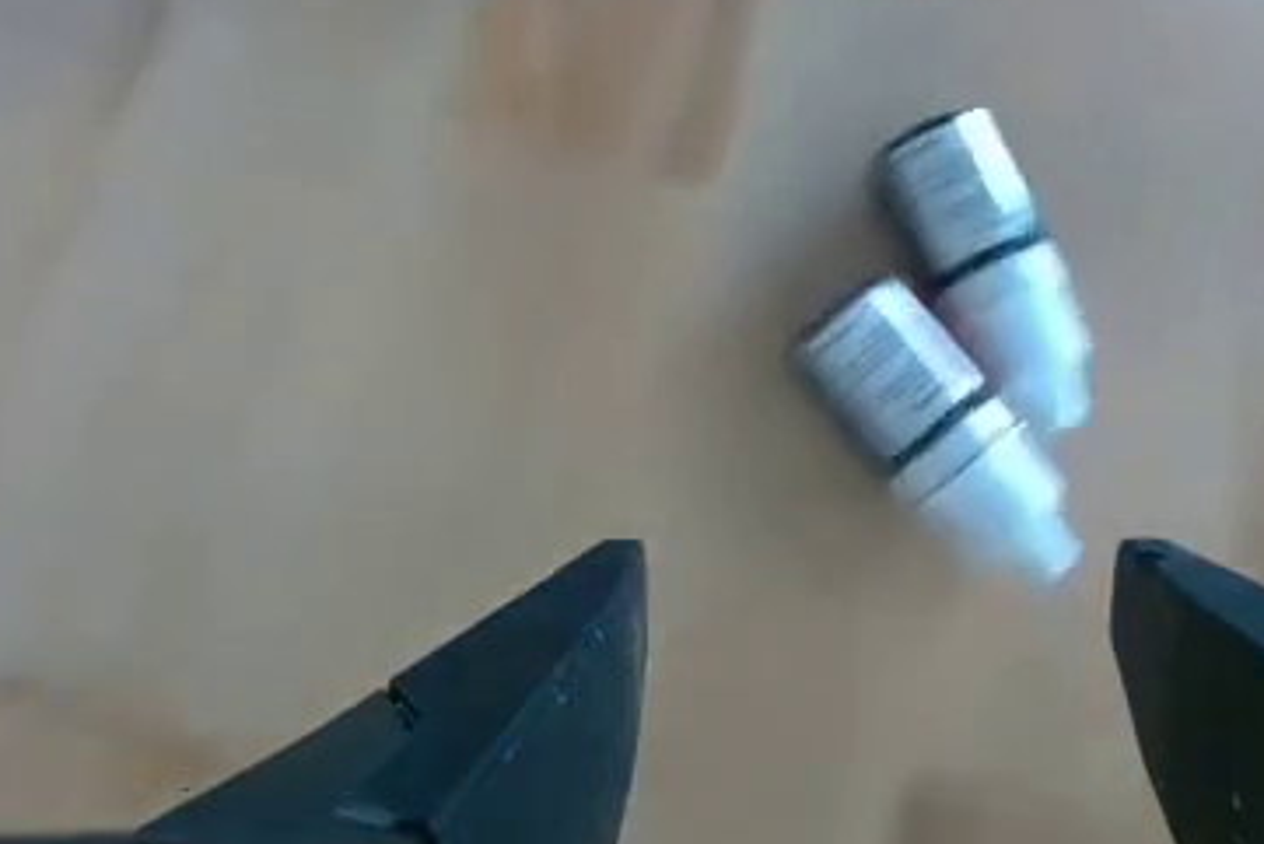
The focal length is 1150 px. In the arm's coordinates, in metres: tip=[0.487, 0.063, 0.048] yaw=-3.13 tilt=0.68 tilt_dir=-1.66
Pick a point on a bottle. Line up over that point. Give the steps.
Bottle: at (894, 376)
Where the gripper would land: (845, 662)
Gap right in the picture ≈ 0.004 m
Gap up in the picture ≈ 0.037 m
Picture right, in the arm's axes = (cos(yaw), sin(yaw)) = (cos(-3.13), sin(-3.13)) = (-1.000, -0.012)
Picture up, in the arm's axes = (-sin(yaw), cos(yaw)) = (0.012, -1.000)
Move = gap right × picture right + gap up × picture up = 0.004 × (-1.000, -0.012) + 0.037 × (0.012, -1.000) = (-0.004, -0.037) m
New position = tip + move = (0.487, 0.063) + (-0.004, -0.037) = (0.483, 0.026) m
Distance to move = √((-0.004)² + (-0.037)²) = 0.037 m
Already lined up (within 0.02 m)? 0.037 ≥ 0.02, so no
